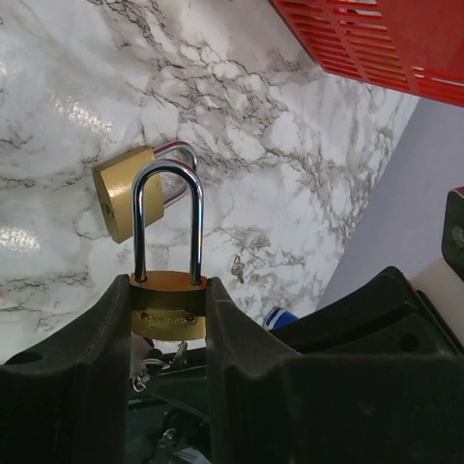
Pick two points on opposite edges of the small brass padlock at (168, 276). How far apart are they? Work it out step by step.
Real size ≈ 6.6 cm
Edge pixels: (168, 160), (168, 340)
Size in the image = 340 − 160 = 180 px
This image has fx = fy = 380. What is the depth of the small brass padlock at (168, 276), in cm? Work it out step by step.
Distance = focal length × real size / size in the image = 380 × 6.6 / 180 = 13.9 cm
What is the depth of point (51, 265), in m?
0.289
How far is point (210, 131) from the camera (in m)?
0.356
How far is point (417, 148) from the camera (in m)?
0.756
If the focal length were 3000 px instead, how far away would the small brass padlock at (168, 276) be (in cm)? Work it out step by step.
Distance = focal length × real size / size in the image = 3000 × 6.6 / 180 = 110.0 cm
